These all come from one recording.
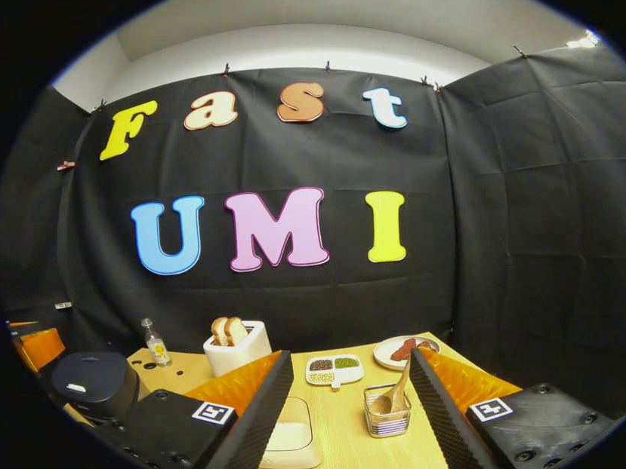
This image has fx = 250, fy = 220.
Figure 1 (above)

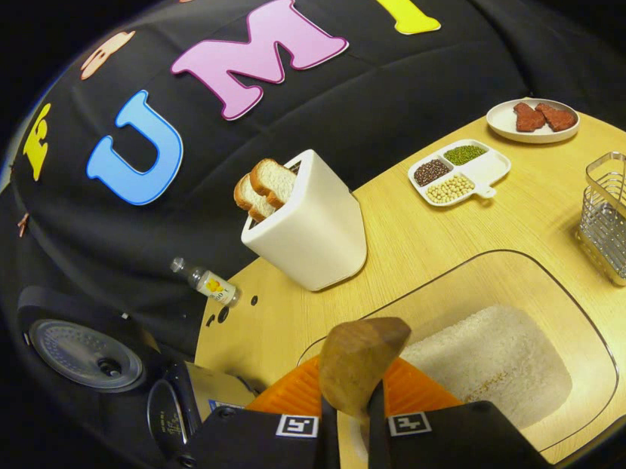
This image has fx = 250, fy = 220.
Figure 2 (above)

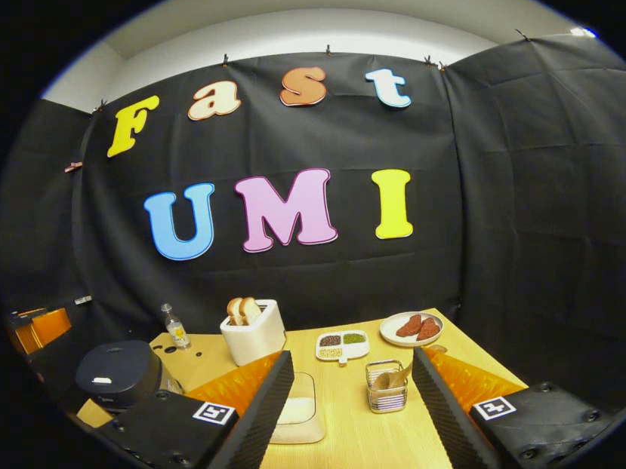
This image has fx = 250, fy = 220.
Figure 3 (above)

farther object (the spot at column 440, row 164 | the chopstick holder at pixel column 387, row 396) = spot at column 440, row 164
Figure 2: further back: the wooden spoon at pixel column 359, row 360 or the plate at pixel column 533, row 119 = plate
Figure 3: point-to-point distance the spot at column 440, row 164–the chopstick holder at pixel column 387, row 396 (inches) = 43
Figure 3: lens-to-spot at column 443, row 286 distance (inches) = 40
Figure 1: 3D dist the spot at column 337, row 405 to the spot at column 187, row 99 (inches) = 59
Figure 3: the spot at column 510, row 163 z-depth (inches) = 29
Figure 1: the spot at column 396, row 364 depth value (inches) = 23
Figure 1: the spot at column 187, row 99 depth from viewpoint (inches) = 36
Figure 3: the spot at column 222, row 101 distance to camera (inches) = 36
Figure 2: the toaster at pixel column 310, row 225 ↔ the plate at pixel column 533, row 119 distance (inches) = 20
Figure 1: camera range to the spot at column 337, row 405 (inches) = 17
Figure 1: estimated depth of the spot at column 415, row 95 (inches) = 43
